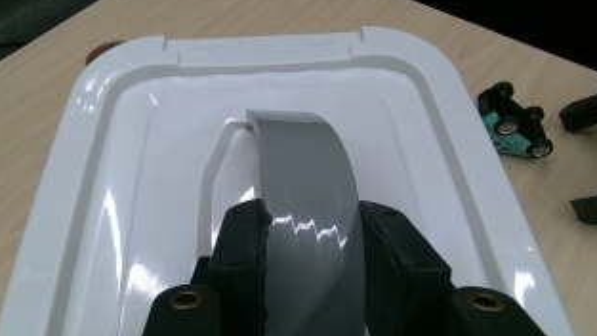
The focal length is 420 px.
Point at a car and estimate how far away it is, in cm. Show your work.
Position in the image: (510, 121)
Edge pixels: (498, 83), (532, 158)
Apparent size = √((532 - 498)² + (158 - 83)²) = 82 px
Actual size ≈ 6.2 cm
Depth = focal length · actual size / apparent size = 420 · 6.2 / 82 = 31.8 cm
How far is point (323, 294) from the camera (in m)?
0.10
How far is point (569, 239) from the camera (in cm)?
28.7
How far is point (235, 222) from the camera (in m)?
0.10
